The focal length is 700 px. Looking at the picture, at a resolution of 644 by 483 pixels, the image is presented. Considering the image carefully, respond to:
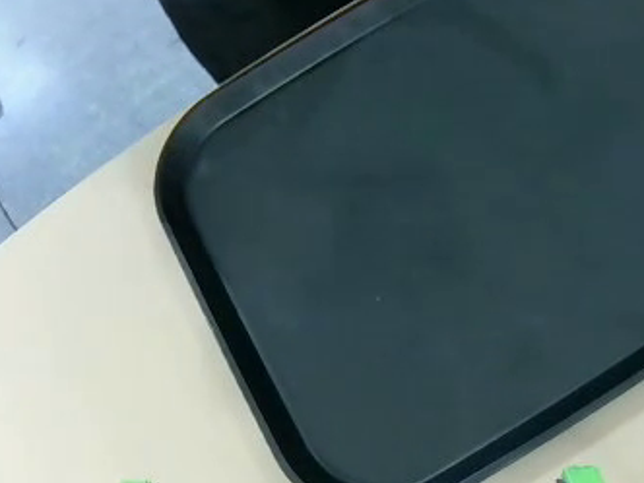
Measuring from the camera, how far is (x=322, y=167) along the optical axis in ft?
1.266

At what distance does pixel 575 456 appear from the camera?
302 millimetres

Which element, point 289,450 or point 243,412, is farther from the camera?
point 243,412

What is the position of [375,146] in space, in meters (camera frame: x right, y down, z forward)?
(0.029, -0.052, 0.382)

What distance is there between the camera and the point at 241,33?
0.552m

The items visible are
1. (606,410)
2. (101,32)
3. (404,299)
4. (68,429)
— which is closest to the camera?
(606,410)

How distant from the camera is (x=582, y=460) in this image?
30.0 cm

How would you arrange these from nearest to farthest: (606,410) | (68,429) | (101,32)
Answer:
(606,410) → (68,429) → (101,32)

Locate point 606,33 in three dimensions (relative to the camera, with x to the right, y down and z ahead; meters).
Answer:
(0.161, -0.122, 0.369)

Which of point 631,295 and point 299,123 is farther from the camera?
point 299,123

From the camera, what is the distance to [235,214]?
0.392 metres

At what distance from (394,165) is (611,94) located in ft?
0.416

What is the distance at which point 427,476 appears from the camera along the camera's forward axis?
0.316m

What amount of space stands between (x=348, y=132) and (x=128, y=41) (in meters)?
1.403

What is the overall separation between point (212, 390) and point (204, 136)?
15.0cm

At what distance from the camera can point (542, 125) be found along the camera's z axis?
361mm

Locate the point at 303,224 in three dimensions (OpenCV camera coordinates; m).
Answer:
(-0.010, -0.009, 0.378)

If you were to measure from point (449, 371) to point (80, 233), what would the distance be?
0.791 ft

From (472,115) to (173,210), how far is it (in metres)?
0.175

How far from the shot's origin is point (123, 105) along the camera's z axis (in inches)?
61.69

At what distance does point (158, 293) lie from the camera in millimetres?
392

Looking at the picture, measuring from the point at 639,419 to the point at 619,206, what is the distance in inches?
4.25

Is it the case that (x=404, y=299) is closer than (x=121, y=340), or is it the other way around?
(x=404, y=299)
